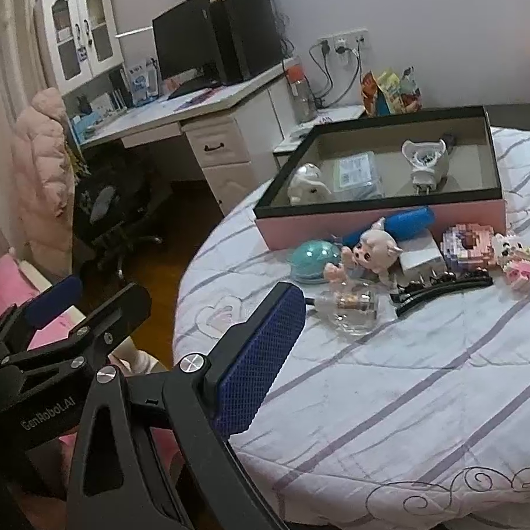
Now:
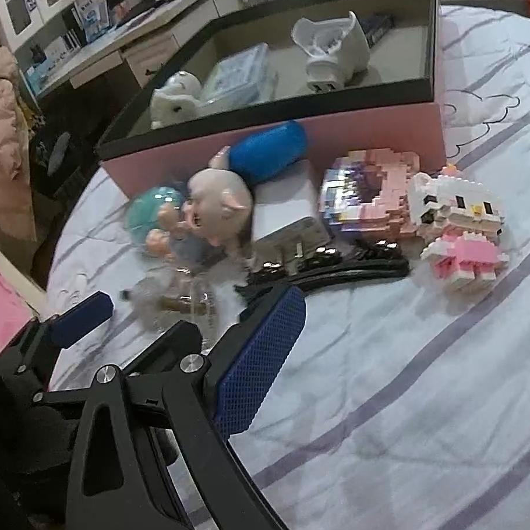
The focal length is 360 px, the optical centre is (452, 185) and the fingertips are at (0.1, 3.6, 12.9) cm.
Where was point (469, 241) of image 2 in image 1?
[524, 263]
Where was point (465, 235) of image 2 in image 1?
[522, 260]
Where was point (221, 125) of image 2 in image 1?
[368, 206]
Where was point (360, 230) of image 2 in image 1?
[467, 262]
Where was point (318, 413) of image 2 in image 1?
[450, 350]
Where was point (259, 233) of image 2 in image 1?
[407, 265]
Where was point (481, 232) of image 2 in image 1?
[529, 260]
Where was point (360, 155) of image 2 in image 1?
[462, 226]
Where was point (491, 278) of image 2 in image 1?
out of view
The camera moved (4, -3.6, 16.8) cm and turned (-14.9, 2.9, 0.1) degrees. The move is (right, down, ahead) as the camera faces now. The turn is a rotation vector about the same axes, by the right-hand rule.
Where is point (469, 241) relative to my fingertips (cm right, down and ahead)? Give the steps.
Match in image 1: (524, 263)
Lens distortion: small
Corrected for the turn = (524, 263) rotated by (14.9, -2.9, -0.1) degrees = (504, 168)
Parallax in y = 168 - 241 = -73 px
Pixels from centre = 168 - 185 = -17 px
Depth = (focal length * move down - pixels from centre * move ahead) / parallax = (360 * (-3.6) - (-17) * 16.8) / (-73) = (-1296 - (-285.6)) / (-73) = -1010.4 / (-73) = 13.8 cm
Right of the camera = (x - centre x) * depth / focal length = (469 - 452) * 13.8 / 360 = 0.7 cm
Down from the camera = (y - centre y) * depth / focal length = (241 - 185) * 13.8 / 360 = 2.1 cm
From the fingertips = (right, down, depth) - fingertips = (0.7, 2.1, 13.8) - (0.1, 3.6, 12.9) = (0.6, -1.5, 0.9) cm
Between the fingers? maybe
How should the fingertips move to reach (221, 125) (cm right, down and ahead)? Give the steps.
Match in image 1: (368, 206)
Lens distortion: too large to triangulate
Estimated depth: about 17.6 cm
Right of the camera: about -13.4 cm
Down from the camera: about -3.5 cm
From the fingertips = (right, down, depth) - fingertips = (-13.4, -3.5, 17.6) - (0.1, 3.6, 12.9) = (-13.5, -7.1, 4.7) cm
Between the fingers? no
